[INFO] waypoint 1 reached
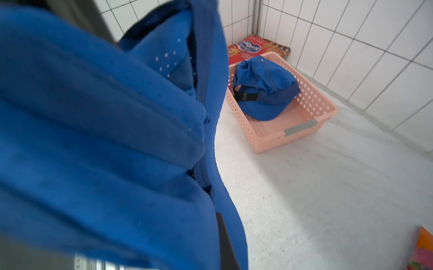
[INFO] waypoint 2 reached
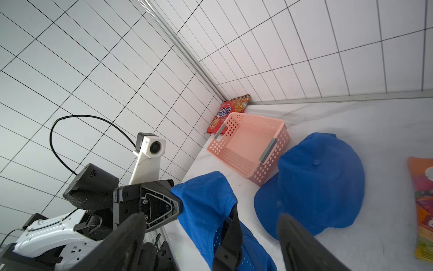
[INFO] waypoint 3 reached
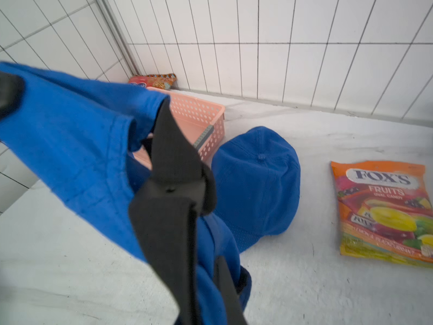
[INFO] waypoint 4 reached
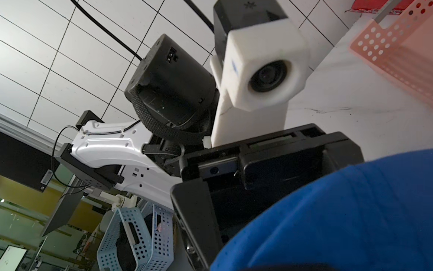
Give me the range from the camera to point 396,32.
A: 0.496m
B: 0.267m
A
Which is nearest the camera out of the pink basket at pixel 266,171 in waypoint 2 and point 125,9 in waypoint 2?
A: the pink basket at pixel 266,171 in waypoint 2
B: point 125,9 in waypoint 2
A
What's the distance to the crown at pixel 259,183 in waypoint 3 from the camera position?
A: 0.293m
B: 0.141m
A
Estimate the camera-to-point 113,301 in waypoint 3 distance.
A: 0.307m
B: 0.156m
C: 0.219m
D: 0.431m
A
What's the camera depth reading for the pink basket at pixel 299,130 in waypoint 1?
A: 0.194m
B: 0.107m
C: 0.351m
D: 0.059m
C
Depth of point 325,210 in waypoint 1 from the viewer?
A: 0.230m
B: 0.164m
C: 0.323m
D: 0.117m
C
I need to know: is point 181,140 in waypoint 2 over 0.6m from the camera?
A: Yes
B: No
A
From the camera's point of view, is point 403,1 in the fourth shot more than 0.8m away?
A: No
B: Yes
A
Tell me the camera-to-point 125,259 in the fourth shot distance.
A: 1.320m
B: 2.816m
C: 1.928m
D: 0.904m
D
